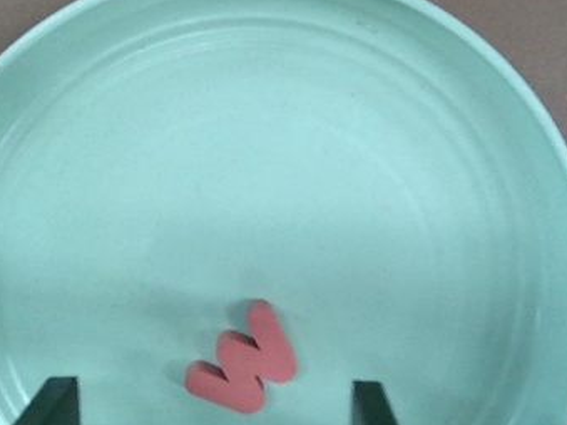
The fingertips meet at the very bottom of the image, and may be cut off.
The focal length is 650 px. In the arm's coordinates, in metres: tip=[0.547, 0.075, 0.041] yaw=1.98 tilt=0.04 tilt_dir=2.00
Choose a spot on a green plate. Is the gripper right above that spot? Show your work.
Green plate: pixel (218, 134)
Where the gripper would land: (220, 351)
Error right in the picture ~ 0.001 m
Error up in the picture ~ 0.068 m
Picture right, in the arm's axes = (cos(yaw), sin(yaw)) = (cos(1.98), sin(1.98)) = (-0.398, 0.917)
Picture up, in the arm's axes = (-sin(yaw), cos(yaw)) = (-0.917, -0.398)
Move = error right * picture right + error up * picture up = 0.001 * (-0.398, 0.917) + 0.068 * (-0.917, -0.398) = (-0.063, -0.026) m
Target = tip + move = (0.547, 0.075) + (-0.063, -0.026) = (0.484, 0.049) m
Length of the move = sqrt((-0.063)**2 + (-0.026)**2) = 0.068 m
Lined up (within 0.02 m)? 0.068 >= 0.02, so no
